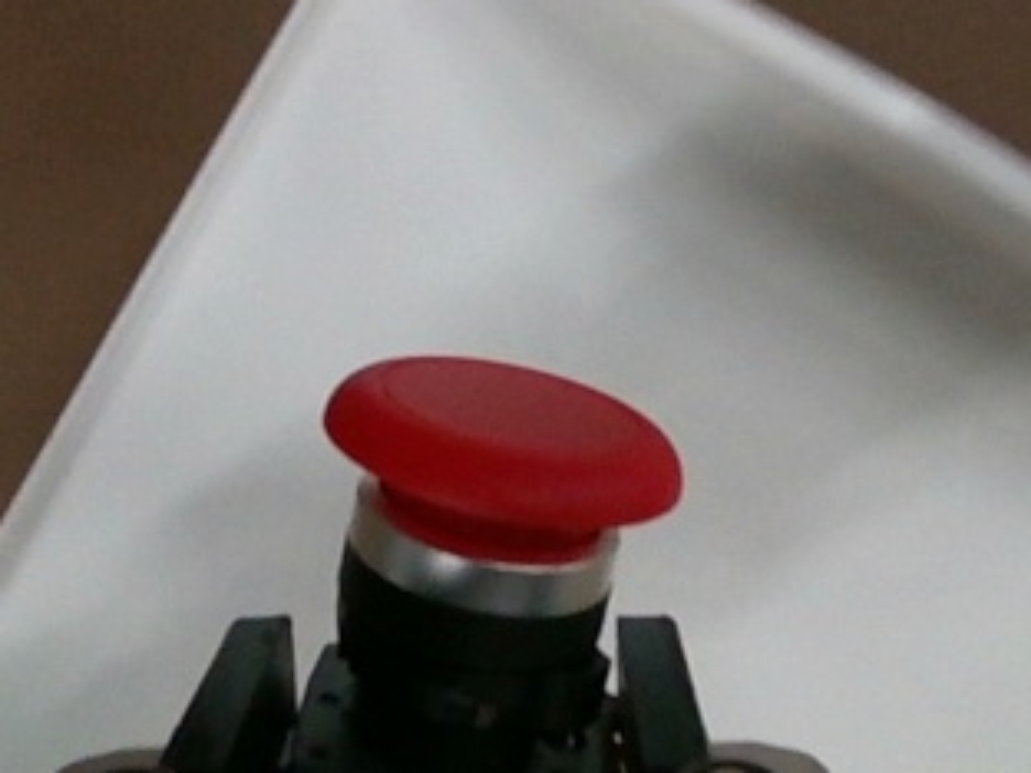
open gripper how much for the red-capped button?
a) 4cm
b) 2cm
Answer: a)
